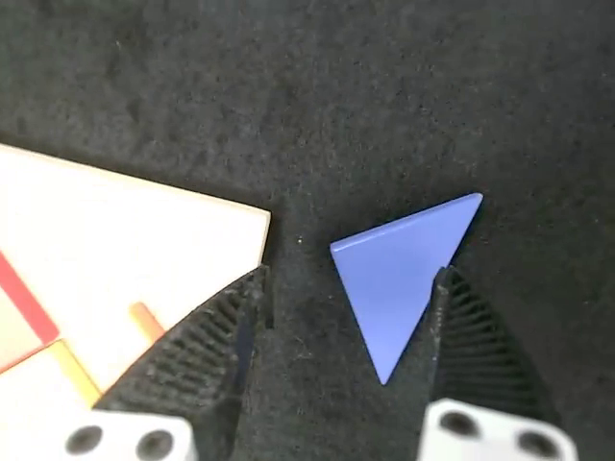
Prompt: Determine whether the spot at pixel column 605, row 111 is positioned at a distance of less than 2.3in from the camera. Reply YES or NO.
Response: NO

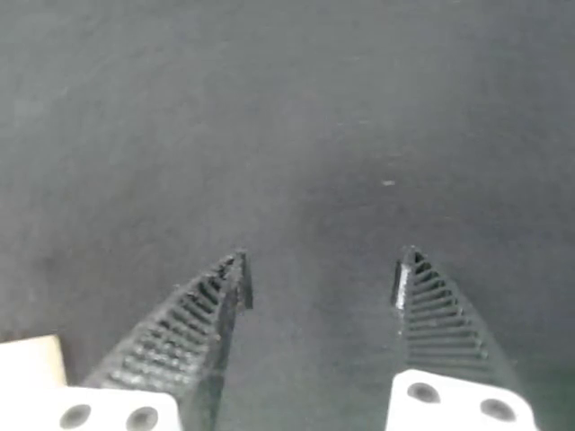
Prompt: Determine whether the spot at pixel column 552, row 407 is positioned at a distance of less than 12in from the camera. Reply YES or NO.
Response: YES

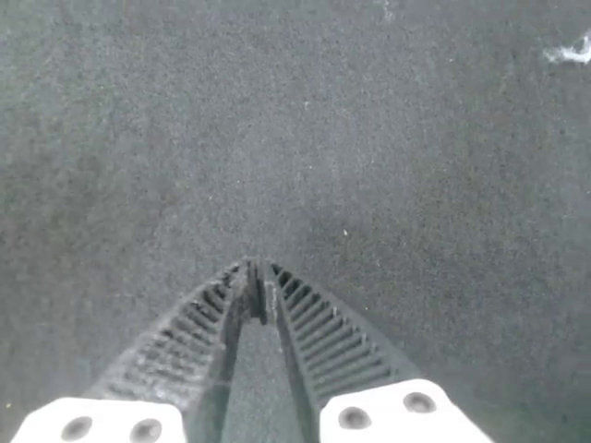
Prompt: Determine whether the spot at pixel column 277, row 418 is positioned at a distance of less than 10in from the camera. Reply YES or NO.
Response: YES

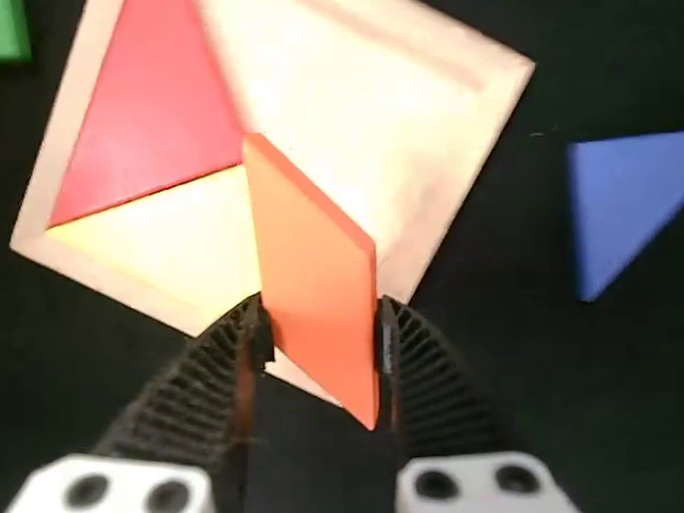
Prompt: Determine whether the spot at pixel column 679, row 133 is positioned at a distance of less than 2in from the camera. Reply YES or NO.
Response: NO

